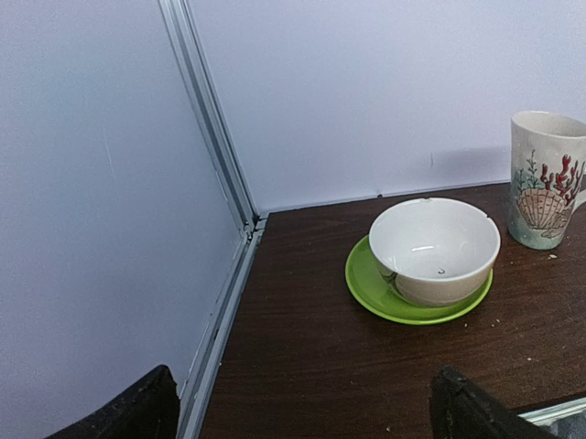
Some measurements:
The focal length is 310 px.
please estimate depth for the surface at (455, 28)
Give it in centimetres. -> 33.4
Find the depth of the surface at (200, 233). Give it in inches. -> 15.4
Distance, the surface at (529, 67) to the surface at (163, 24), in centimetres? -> 54.3
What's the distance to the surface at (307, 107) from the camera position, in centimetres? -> 42.7
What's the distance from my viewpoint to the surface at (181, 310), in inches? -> 12.7
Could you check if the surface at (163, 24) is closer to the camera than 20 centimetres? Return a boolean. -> False
